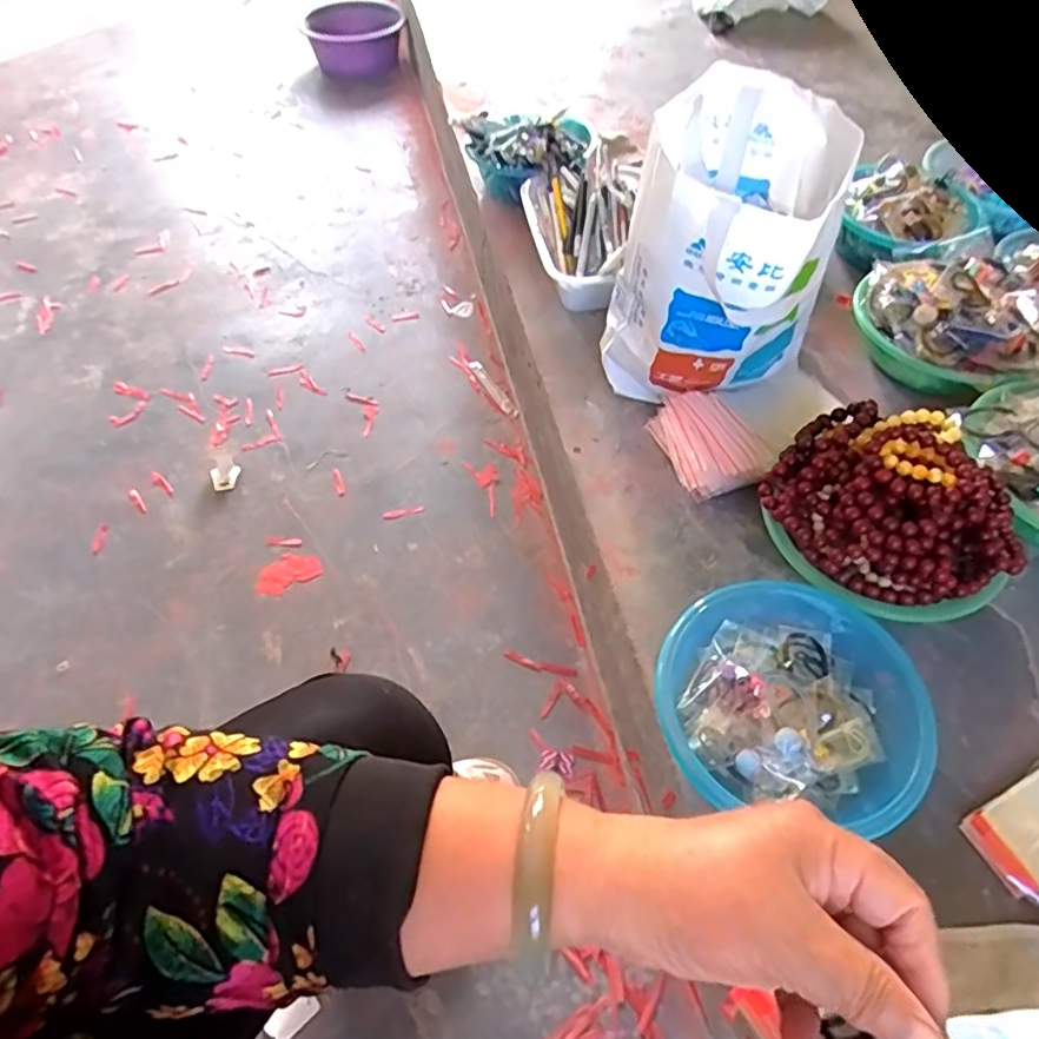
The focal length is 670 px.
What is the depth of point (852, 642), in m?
0.57
